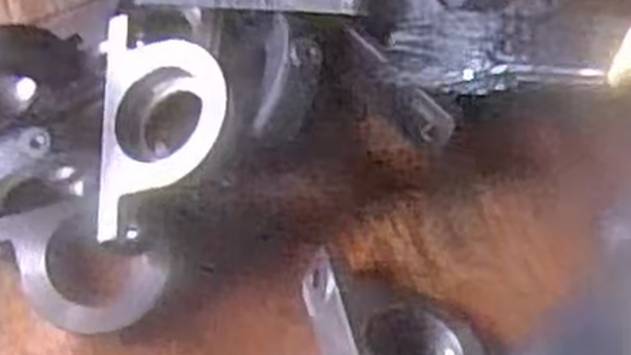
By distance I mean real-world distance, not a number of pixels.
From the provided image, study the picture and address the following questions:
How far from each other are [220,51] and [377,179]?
13.6 cm

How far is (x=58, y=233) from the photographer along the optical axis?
26.20 inches

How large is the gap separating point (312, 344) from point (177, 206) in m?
0.118

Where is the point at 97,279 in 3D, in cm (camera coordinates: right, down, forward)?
(-13.9, 6.5, 66.1)

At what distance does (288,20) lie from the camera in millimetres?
620

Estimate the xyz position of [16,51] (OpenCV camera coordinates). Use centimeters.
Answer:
(-18.9, -7.9, 64.6)

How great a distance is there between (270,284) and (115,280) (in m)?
0.099

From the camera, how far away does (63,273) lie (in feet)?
2.166

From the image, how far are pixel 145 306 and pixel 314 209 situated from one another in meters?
0.127

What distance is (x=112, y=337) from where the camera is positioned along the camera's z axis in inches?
26.05

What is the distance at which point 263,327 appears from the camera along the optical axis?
0.661 m

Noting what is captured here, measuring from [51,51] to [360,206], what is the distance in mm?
229

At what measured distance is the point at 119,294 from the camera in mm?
660

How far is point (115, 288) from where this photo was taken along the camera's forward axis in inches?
25.99

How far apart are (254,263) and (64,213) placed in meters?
0.128

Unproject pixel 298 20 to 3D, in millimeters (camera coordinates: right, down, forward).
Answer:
(-10, -93, 620)

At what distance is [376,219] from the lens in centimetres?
69.7

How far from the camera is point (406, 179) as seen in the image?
2.340 ft
